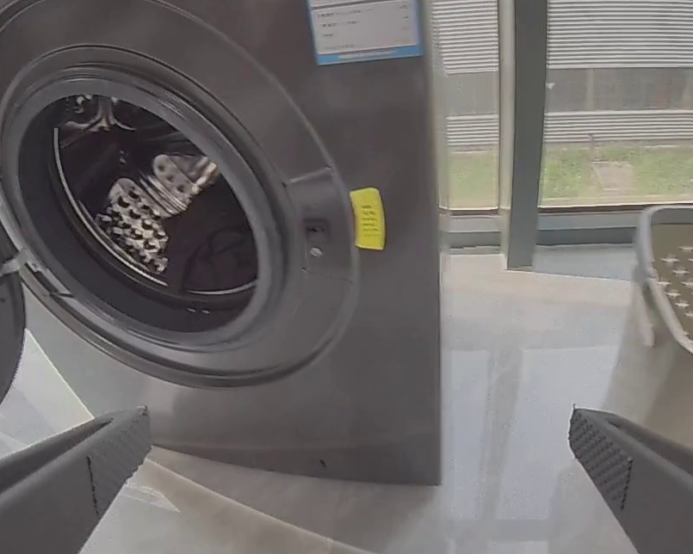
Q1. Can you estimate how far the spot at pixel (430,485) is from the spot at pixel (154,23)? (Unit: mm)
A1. 634

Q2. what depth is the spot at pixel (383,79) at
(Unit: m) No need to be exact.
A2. 0.26

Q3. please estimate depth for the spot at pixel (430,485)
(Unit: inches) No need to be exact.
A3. 24

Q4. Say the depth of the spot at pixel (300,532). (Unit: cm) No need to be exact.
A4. 61

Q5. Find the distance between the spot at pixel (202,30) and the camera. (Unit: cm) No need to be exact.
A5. 26

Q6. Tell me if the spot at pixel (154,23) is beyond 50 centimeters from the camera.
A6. no

